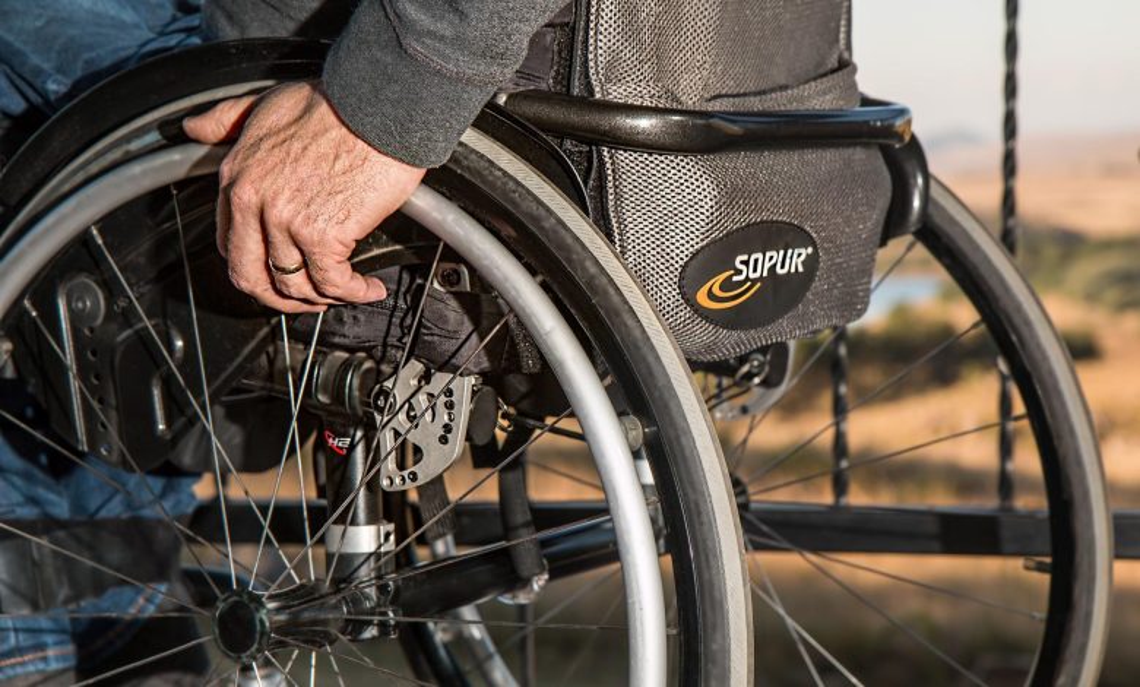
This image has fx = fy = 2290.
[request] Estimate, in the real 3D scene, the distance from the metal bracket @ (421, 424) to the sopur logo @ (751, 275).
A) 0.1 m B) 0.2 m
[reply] B)
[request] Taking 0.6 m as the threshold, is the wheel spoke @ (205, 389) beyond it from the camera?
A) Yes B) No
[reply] A)
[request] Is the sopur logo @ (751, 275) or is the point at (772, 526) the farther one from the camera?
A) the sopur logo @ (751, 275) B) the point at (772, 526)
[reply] B)
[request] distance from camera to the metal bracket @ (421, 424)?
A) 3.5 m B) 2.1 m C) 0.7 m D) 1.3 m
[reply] D)
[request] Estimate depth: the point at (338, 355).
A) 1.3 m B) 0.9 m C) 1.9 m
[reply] A)
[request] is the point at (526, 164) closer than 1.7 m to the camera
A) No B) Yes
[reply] B)
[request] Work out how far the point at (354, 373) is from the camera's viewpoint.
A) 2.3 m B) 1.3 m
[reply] B)
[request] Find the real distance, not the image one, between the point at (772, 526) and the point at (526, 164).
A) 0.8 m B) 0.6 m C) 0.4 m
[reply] B)
